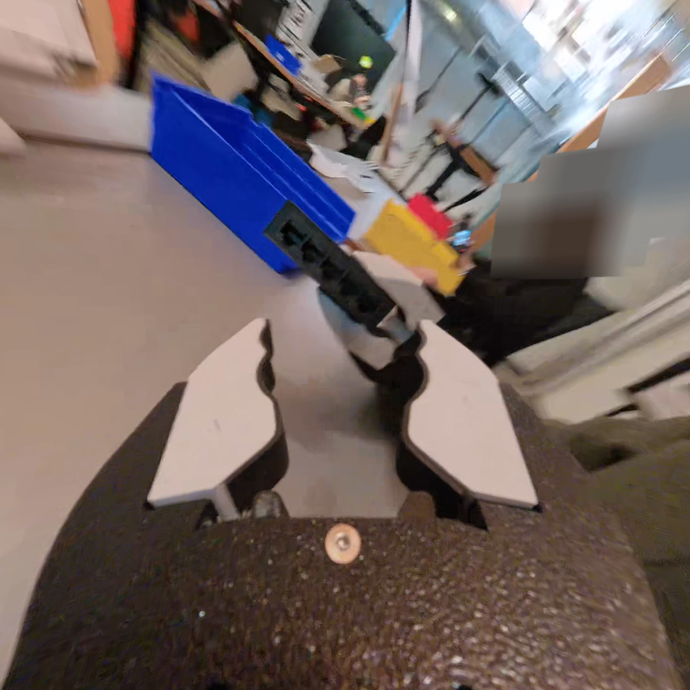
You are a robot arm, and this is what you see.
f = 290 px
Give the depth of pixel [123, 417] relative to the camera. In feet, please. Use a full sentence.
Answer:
Pixel [123, 417] appears at a camera distance of 0.7 ft.
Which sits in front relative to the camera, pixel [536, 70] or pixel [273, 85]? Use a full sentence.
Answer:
Of the two, pixel [536, 70] and pixel [273, 85], the one nearest the camera is pixel [273, 85].
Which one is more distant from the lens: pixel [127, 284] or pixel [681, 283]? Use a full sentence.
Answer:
Of pixel [127, 284] and pixel [681, 283], the camera is farther from pixel [681, 283].
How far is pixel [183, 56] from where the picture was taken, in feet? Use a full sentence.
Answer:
Pixel [183, 56] sits 10.9 ft from the camera.
